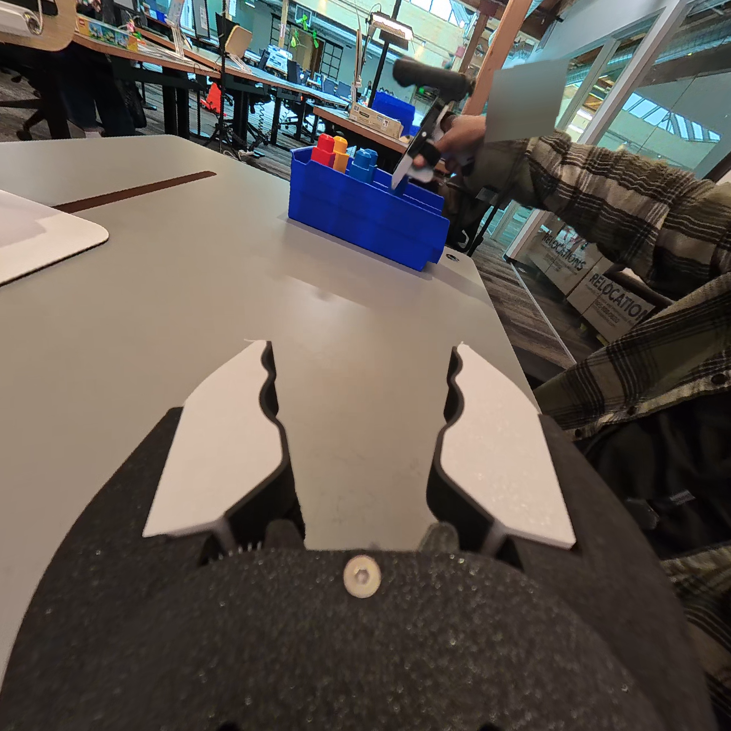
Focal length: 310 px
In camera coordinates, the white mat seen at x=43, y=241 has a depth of 29 cm.
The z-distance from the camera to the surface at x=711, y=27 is 263 cm.
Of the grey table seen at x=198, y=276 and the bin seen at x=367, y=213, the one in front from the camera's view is the grey table.
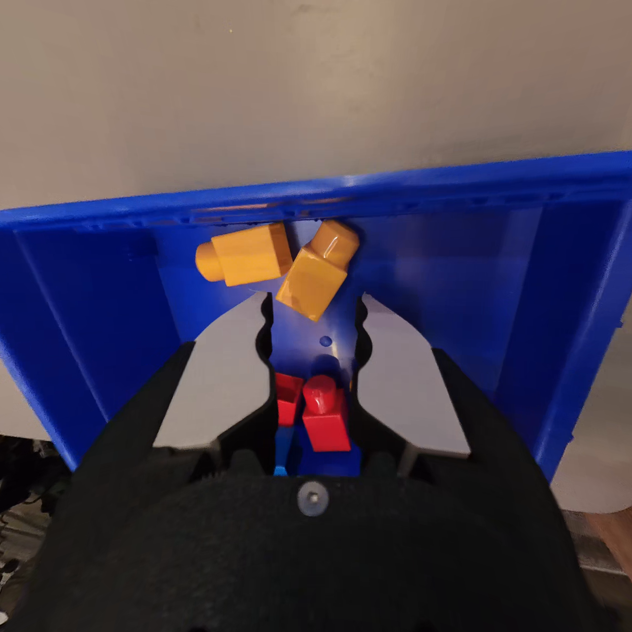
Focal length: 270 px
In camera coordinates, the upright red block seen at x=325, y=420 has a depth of 20 cm.
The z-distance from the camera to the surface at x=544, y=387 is 15 cm.
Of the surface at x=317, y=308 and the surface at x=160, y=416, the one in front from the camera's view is the surface at x=160, y=416.
